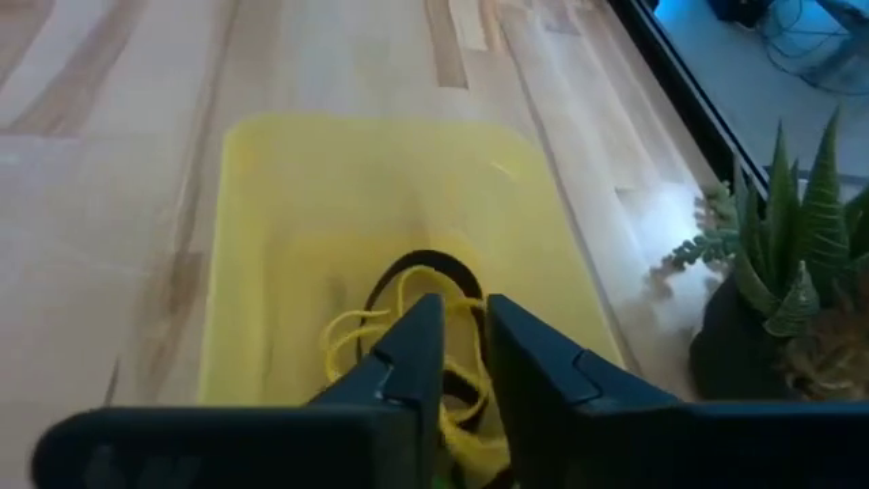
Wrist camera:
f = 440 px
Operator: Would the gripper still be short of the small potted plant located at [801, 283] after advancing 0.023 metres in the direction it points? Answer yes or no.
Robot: yes
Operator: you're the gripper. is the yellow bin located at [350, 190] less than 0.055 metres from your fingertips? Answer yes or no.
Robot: no
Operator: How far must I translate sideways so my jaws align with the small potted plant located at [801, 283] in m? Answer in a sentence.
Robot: Lining my fingers up with the small potted plant located at [801, 283] takes a sideways move of 0.110 metres to the right.
